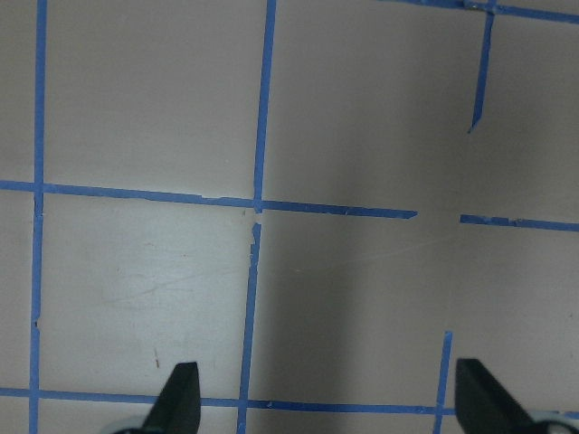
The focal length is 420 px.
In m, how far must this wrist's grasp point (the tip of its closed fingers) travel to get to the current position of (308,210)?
0.328

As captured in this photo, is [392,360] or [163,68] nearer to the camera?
[163,68]

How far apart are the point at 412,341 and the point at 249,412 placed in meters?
0.215

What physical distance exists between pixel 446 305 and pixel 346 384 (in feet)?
0.506

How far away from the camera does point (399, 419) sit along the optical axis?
51.5cm

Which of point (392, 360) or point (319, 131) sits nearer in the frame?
point (319, 131)

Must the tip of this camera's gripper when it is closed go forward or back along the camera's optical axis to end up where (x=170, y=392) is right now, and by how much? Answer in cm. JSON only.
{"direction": "back", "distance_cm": 3.7}

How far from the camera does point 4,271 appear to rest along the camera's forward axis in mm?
469

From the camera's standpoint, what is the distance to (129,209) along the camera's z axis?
0.470 m

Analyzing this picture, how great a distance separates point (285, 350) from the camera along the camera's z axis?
498mm

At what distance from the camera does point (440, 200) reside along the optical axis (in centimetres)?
49.0

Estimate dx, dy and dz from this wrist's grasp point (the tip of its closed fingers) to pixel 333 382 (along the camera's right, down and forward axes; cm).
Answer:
(3.7, 13.9, 34.5)

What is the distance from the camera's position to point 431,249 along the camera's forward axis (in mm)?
495

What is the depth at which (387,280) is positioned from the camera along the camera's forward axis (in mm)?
496

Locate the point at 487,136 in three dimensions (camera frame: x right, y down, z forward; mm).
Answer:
(226, -96, 485)

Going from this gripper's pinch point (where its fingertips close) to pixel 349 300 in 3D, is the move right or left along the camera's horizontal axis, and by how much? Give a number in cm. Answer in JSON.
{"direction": "right", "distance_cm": 5.6}

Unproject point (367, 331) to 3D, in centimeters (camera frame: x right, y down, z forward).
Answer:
(9.0, 13.5, 50.1)

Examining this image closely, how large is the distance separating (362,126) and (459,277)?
0.213m

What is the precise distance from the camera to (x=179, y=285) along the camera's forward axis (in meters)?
0.482

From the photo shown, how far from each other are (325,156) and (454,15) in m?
0.214

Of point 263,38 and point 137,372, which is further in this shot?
point 137,372

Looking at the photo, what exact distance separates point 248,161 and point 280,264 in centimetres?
12.4

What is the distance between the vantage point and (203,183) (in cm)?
47.2

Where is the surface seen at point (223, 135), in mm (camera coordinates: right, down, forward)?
(-77, -93, 467)

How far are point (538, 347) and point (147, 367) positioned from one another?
0.475 metres
